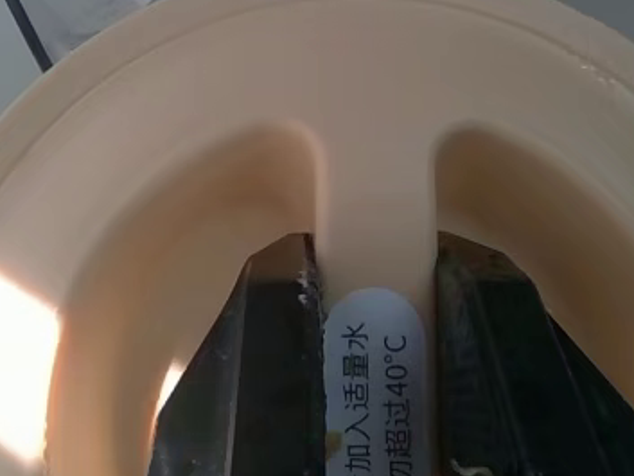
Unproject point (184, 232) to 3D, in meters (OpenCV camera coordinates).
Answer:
(-0.020, -0.001, 0.109)

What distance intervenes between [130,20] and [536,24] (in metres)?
0.06

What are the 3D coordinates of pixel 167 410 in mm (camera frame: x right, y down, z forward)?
(-14, 16, 68)

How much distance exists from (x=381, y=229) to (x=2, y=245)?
0.168ft

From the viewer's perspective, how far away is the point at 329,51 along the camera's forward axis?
10.3 cm

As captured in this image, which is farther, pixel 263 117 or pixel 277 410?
pixel 263 117

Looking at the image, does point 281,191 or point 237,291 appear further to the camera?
point 281,191

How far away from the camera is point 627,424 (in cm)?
6.8

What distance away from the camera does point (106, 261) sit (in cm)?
9.9

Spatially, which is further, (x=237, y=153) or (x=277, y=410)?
(x=237, y=153)

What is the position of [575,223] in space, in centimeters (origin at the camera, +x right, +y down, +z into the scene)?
(3.7, -0.2, 10.4)

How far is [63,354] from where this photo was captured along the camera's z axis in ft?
0.31

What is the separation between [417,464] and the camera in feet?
0.27

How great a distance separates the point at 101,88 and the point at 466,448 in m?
0.07

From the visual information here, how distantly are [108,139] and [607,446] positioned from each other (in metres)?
0.07

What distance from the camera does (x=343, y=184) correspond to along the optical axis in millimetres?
96

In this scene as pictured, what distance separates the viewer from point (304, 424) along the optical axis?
6.4 centimetres

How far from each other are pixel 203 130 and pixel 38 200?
2.5 centimetres

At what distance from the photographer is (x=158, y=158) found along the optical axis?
0.10 metres

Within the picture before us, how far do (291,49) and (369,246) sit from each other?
0.03m

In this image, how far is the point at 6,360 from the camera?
0.299ft
